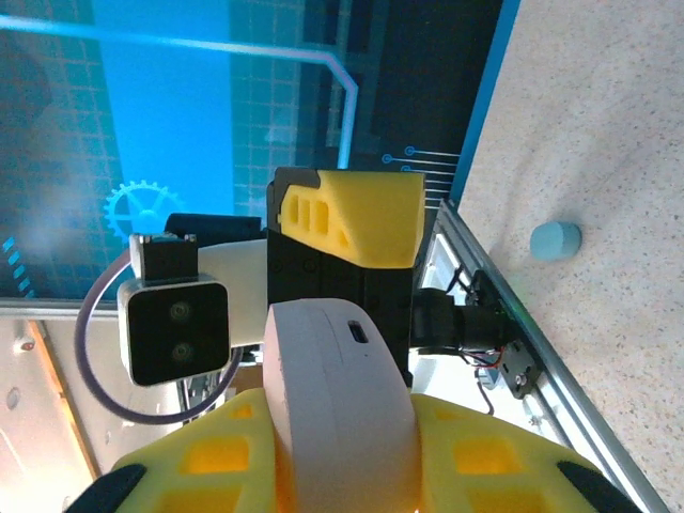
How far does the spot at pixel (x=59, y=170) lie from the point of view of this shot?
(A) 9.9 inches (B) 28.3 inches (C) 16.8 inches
B
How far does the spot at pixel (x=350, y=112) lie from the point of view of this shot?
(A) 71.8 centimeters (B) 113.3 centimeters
A
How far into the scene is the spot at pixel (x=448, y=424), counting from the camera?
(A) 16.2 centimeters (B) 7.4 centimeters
B
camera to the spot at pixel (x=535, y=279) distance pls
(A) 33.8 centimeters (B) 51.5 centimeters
B
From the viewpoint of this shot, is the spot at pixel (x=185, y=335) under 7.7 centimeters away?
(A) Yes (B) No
B
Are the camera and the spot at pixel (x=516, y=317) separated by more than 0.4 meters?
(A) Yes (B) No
A
